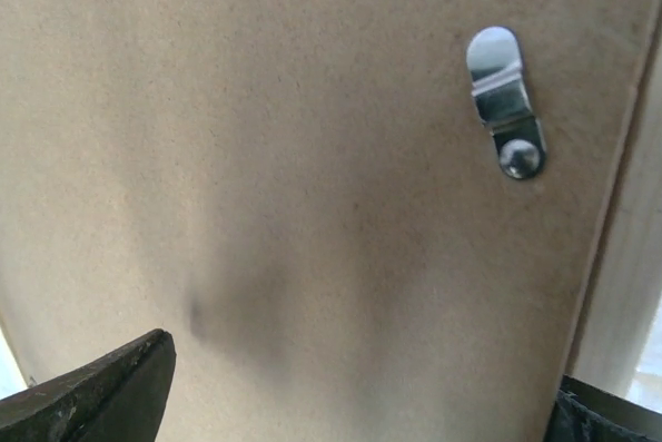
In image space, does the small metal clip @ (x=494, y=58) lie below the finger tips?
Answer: No.
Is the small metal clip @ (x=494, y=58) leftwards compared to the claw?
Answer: No.
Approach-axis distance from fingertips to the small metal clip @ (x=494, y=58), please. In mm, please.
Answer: 11
